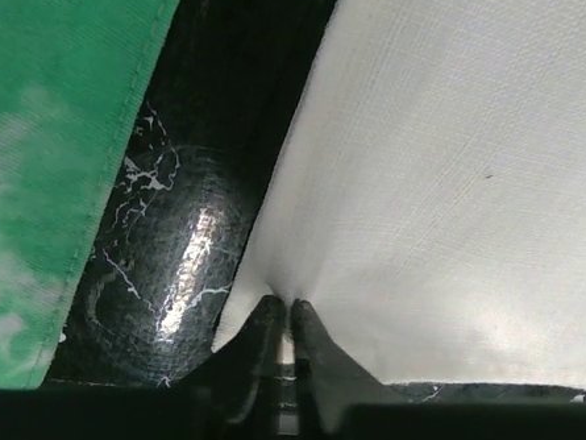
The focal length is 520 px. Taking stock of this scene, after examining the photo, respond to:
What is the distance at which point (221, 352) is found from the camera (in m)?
0.10

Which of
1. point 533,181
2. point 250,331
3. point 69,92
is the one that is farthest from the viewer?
point 533,181

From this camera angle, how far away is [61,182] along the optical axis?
0.329 feet

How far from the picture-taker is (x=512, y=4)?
0.360 ft

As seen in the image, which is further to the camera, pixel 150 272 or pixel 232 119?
pixel 150 272

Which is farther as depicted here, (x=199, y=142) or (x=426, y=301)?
(x=426, y=301)

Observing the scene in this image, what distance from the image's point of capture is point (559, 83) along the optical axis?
0.12 m

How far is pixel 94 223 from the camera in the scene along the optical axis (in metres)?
0.11

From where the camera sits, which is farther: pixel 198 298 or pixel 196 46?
pixel 198 298

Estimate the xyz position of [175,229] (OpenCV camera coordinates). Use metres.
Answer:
(-0.032, 0.003, 0.139)

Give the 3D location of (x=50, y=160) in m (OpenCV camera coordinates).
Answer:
(-0.046, -0.011, 0.098)

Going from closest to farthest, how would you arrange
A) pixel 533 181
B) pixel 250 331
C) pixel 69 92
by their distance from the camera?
pixel 69 92
pixel 250 331
pixel 533 181

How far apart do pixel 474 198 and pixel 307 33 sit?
0.07 meters

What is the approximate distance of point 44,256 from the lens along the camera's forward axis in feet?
0.35

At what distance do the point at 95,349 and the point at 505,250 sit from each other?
0.450 ft

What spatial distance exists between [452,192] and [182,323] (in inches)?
3.68

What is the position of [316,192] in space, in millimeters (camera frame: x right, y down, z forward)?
(6, -7, 137)

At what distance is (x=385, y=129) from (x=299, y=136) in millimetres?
21

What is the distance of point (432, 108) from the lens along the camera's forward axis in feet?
0.41

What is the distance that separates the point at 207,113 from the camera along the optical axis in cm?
11.7

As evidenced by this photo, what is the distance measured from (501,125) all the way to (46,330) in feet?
0.39

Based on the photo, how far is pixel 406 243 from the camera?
0.15 meters

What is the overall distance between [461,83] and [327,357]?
7.0cm
